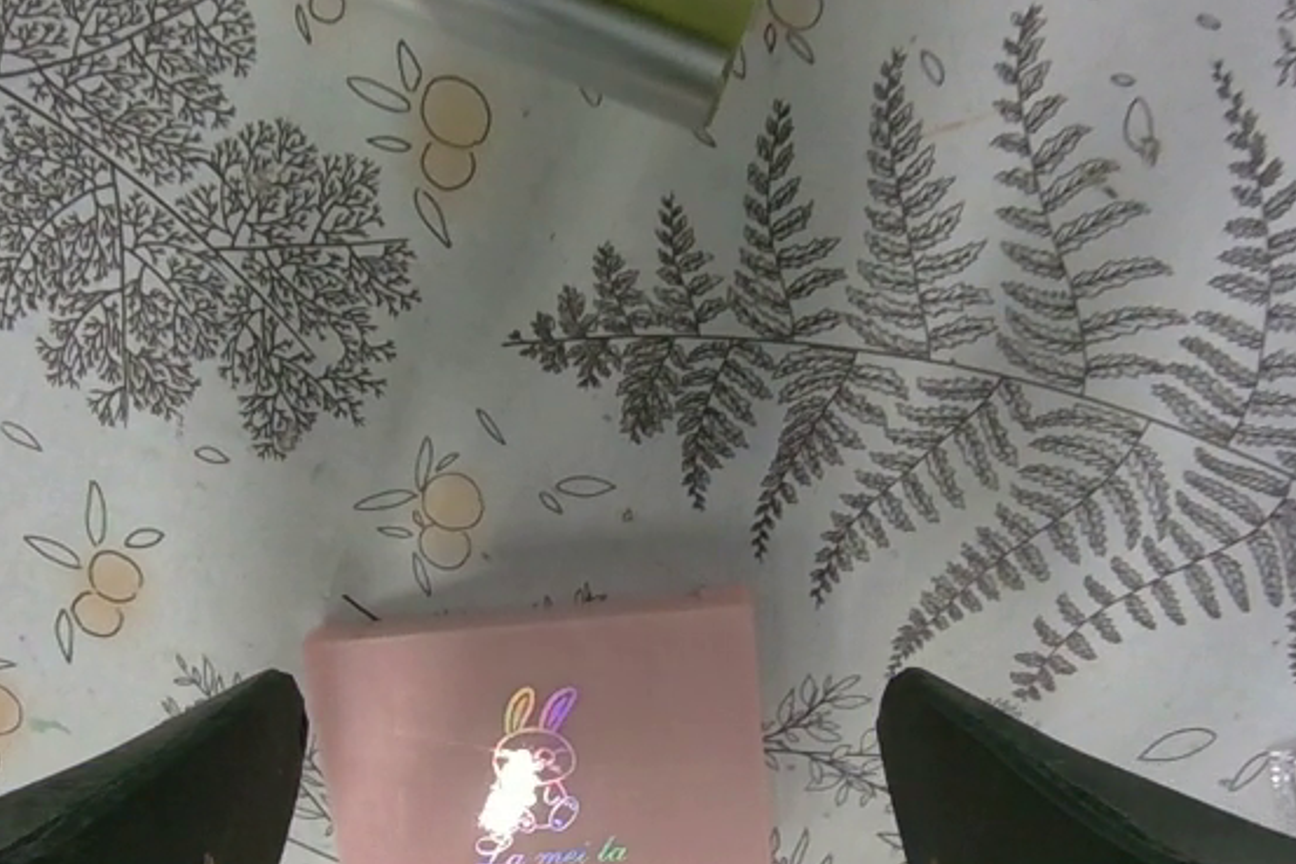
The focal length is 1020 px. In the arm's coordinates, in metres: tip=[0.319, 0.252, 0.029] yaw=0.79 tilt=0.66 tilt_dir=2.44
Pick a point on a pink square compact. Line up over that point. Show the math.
Pink square compact: at (540, 745)
Going straight down, the gripper lands at: (595, 667)
Offset right in the image ≈ -0.009 m
Offset up in the image ≈ -0.013 m
Image right, in the arm's axes = (cos(yaw), sin(yaw)) = (cos(0.79), sin(0.79)) = (0.704, 0.710)
Image up, in the arm's axes = (-sin(yaw), cos(yaw)) = (-0.710, 0.704)
Move = offset right × image right + offset up × image up = -0.009 × (0.704, 0.710) + (-0.013) × (-0.710, 0.704) = (0.003, -0.016) m
Goal = tip + move = (0.319, 0.252) + (0.003, -0.016) = (0.322, 0.236) m
Distance to move = √(0.003² + (-0.016)²) = 0.016 m
Lined up before the move (within 0.02 m)? 0.016 < 0.02, so yes
